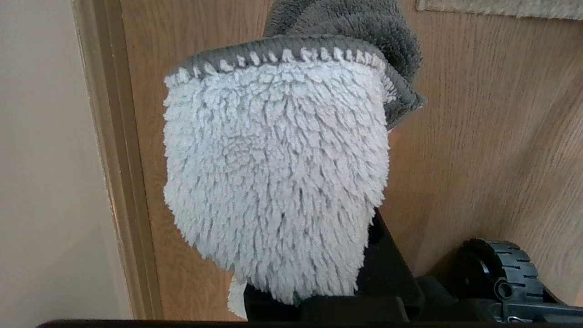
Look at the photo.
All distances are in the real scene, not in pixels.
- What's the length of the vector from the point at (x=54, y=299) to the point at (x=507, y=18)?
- ~68.1 centimeters
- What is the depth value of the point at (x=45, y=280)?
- ~33.9 centimeters
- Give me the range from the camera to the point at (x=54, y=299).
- ~35.7 centimeters
